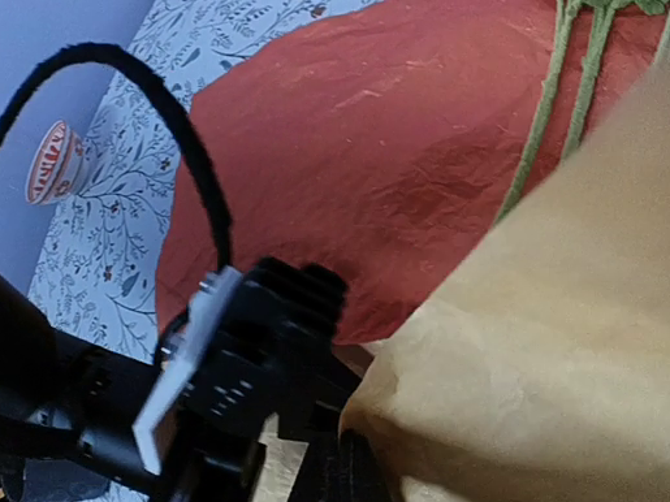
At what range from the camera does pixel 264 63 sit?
35.4 cm

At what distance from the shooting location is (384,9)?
11.64 inches

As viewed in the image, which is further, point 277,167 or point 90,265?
point 90,265

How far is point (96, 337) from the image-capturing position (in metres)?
0.39

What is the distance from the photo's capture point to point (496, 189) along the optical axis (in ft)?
0.71

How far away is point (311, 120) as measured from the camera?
0.997 feet

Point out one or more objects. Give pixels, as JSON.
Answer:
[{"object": "small patterned bowl", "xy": [52, 160]}]

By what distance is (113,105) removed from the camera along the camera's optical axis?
525 millimetres

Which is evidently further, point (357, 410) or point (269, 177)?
point (269, 177)

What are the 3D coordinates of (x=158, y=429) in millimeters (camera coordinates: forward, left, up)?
(130, 58, -59)

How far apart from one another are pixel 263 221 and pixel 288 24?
0.19 m

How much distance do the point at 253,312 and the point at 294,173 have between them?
8.30 inches

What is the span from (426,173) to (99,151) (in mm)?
451

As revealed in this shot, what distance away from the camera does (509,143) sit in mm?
218

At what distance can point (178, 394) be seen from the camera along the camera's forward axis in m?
0.12

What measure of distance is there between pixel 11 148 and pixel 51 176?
7.01 inches

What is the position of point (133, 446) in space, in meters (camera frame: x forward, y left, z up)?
(0.146, 0.076, -0.075)

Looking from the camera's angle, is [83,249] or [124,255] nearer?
[124,255]
